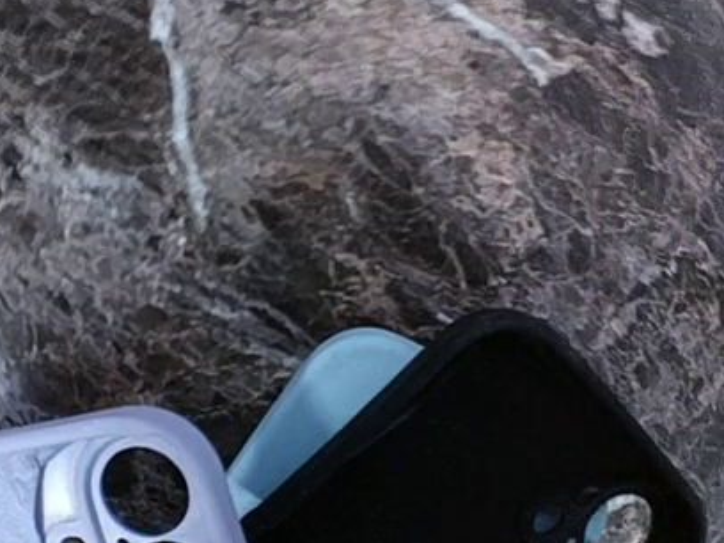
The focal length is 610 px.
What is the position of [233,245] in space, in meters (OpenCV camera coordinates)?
(-0.027, -0.005, 0.125)

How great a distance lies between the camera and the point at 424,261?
13.5cm

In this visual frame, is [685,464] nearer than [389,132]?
No

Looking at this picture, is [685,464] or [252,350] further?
[685,464]

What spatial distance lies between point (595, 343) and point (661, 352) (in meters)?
0.023

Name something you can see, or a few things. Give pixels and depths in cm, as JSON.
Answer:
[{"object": "light blue case", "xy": [320, 407], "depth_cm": 10.8}, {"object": "black phone", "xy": [508, 504], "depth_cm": 10.7}]

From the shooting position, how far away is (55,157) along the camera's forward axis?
0.115 metres

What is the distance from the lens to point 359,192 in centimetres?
13.0

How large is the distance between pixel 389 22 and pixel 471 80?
2.3cm

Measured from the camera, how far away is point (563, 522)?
0.360 ft

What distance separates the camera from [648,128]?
0.148 m

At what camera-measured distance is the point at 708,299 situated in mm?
156

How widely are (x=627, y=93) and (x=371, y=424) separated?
11.0cm

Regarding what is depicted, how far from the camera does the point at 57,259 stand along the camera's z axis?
0.381 feet

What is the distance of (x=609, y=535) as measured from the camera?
0.111 metres

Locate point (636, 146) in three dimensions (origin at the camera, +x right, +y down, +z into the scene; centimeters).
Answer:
(7.2, -3.3, 14.7)

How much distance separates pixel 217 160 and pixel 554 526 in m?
0.101

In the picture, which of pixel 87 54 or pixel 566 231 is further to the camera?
pixel 566 231
